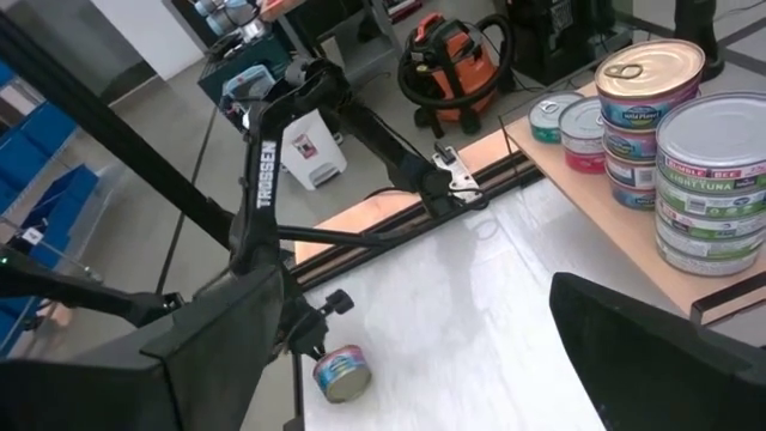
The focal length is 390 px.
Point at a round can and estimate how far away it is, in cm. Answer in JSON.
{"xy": [341, 370], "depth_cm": 59.5}
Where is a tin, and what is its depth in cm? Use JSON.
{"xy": [648, 77], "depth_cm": 36.3}
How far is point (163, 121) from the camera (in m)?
5.103
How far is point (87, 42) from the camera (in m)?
4.608
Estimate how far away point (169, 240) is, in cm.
314.7
